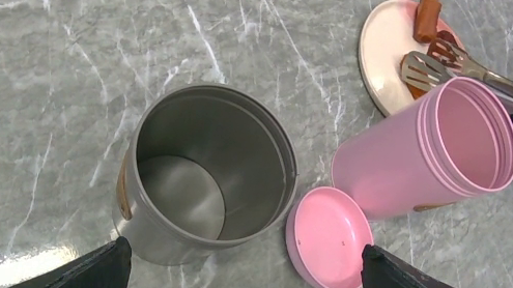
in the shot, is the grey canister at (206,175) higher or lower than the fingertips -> Higher
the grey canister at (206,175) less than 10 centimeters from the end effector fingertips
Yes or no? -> No
